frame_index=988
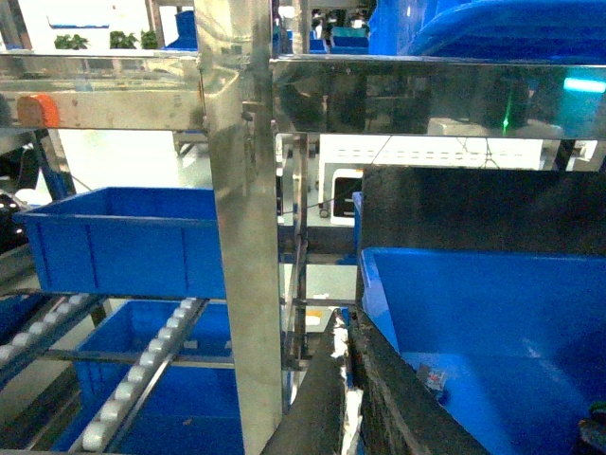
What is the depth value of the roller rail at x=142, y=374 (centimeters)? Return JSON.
{"estimate_cm": 56}
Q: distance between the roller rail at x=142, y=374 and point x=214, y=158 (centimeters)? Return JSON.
{"estimate_cm": 47}
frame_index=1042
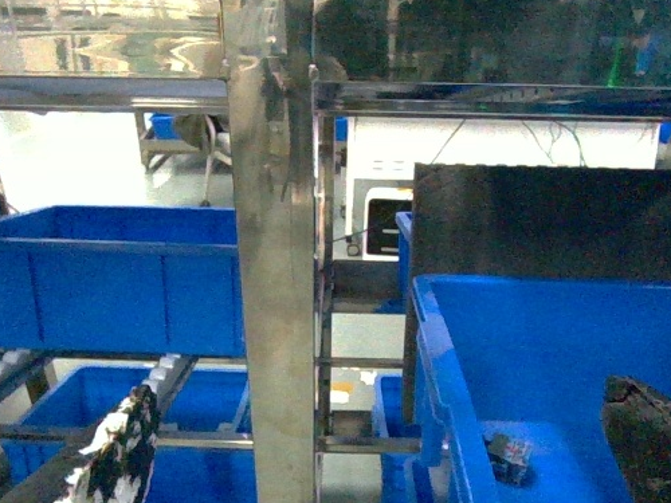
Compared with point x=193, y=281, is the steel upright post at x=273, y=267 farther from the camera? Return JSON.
{"estimate": false}
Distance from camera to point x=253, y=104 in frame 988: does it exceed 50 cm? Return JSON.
{"estimate": false}
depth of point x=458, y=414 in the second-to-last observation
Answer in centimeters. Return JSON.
{"estimate_cm": 48}
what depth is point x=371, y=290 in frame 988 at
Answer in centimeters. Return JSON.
{"estimate_cm": 43}
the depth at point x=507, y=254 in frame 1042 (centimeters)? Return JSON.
{"estimate_cm": 55}
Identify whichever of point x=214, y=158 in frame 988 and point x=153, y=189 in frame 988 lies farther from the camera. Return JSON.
{"estimate": "point x=153, y=189 in frame 988"}
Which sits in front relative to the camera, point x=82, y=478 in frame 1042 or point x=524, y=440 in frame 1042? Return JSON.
{"estimate": "point x=82, y=478 in frame 1042"}
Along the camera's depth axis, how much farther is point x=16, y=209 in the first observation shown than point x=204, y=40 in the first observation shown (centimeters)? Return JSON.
{"estimate_cm": 94}
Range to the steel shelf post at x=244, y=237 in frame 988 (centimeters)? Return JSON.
{"estimate_cm": 23}
